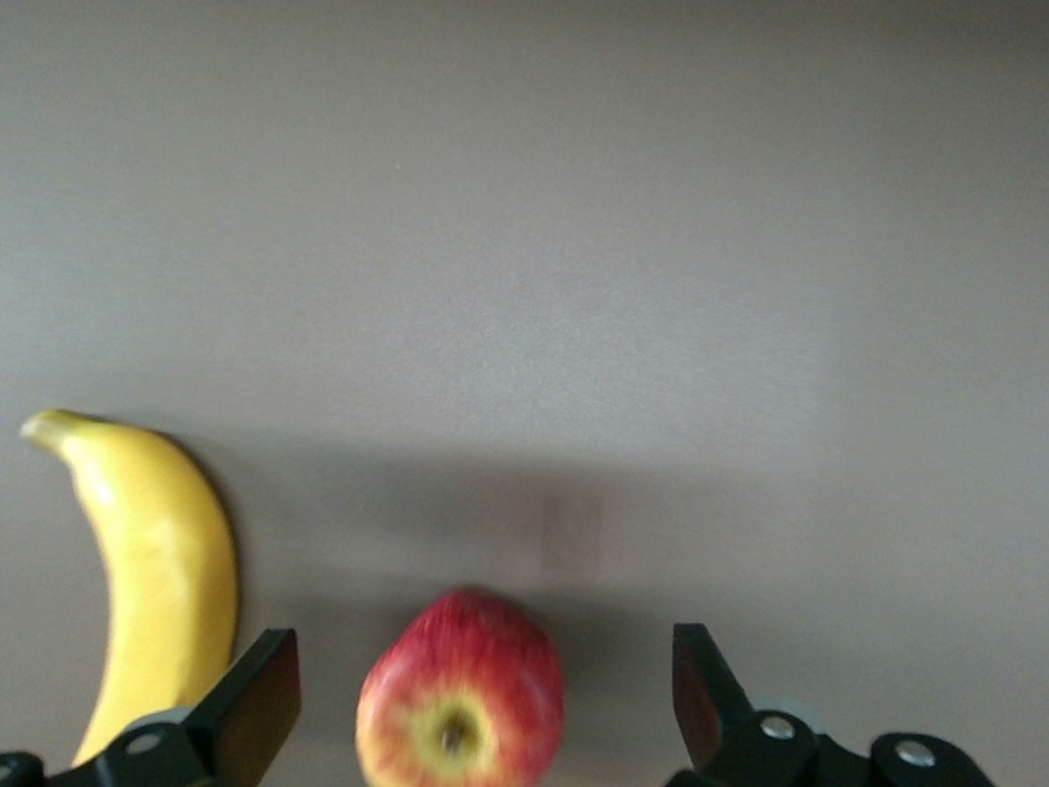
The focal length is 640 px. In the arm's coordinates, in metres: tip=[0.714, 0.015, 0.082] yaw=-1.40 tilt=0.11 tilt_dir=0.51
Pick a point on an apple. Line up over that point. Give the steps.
Apple: at (461, 709)
Going straight down, the gripper lands at: (512, 561)
Offset right in the image ≈ -0.016 m
Offset up in the image ≈ -0.040 m
Image right, in the arm's axes = (cos(yaw), sin(yaw)) = (cos(-1.40), sin(-1.40)) = (0.170, -0.985)
Image up, in the arm's axes = (-sin(yaw), cos(yaw)) = (0.985, 0.170)
Move = offset right × image right + offset up × image up = -0.016 × (0.170, -0.985) + (-0.040) × (0.985, 0.170) = (-0.042, 0.009) m
Target = tip + move = (0.714, 0.015) + (-0.042, 0.009) = (0.672, 0.024) m
Length of the move = √((-0.042)² + 0.009²) = 0.043 m
Lined up before the move (within 0.02 m)? 0.043 ≥ 0.02, so no
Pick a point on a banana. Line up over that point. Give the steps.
Banana: at (151, 507)
Going straight down, the gripper lands at: (512, 561)
Offset right in the image ≈ -0.134 m
Offset up in the image ≈ 0.026 m
Image right, in the arm's axes = (cos(yaw), sin(yaw)) = (cos(-1.40), sin(-1.40)) = (0.170, -0.985)
Image up, in the arm's axes = (-sin(yaw), cos(yaw)) = (0.985, 0.170)
Move = offset right × image right + offset up × image up = -0.134 × (0.170, -0.985) + 0.026 × (0.985, 0.170) = (0.003, 0.136) m
Target = tip + move = (0.714, 0.015) + (0.003, 0.136) = (0.717, 0.151) m
Length of the move = √(0.003² + 0.136²) = 0.136 m
Lined up before the move (within 0.02 m)? 0.136 ≥ 0.02, so no
